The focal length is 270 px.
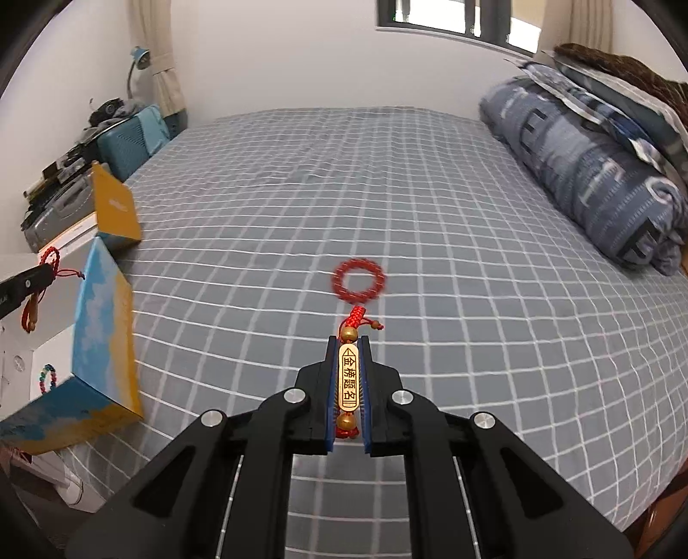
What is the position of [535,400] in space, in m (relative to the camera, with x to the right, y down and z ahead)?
(0.202, 0.131, 0.216)

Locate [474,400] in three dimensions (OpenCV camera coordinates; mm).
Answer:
(125, 121, 228)

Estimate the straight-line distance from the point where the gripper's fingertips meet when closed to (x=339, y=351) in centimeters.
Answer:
2.5

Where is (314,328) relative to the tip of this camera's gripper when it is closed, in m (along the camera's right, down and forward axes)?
(-0.042, 0.017, 0.162)

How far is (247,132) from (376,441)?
1066mm

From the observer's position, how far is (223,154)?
75.5cm

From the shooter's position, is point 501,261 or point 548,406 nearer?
point 548,406

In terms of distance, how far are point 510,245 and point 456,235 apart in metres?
0.104

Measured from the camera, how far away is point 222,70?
815 millimetres

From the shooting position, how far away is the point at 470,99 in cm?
84.8

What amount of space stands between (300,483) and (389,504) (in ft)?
0.254

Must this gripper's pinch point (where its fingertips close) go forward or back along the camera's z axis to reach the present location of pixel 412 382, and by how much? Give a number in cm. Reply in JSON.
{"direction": "forward", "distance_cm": 11.7}

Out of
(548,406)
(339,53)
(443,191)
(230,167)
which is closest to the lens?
(548,406)

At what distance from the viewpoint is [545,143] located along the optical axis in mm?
505

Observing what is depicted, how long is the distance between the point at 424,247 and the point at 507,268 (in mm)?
137

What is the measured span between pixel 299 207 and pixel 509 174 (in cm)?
62.5

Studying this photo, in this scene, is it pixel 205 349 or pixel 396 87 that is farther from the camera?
pixel 396 87

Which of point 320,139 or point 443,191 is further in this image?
point 320,139

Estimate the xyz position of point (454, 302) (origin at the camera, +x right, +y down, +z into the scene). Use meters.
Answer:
(0.130, 0.027, 0.317)

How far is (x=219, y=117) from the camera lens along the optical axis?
0.995 m

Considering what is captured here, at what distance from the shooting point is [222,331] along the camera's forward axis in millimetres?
286

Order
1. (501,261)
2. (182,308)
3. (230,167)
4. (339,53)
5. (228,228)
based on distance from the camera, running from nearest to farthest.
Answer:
(182,308)
(501,261)
(228,228)
(230,167)
(339,53)

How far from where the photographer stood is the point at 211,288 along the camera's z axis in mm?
336

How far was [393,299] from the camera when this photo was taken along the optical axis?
0.323 meters

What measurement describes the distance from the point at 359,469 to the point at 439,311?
0.200 metres

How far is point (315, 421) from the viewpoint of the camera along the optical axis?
0.223ft

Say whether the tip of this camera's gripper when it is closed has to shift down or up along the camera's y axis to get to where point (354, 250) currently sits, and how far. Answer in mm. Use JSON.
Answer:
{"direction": "up", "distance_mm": 80}
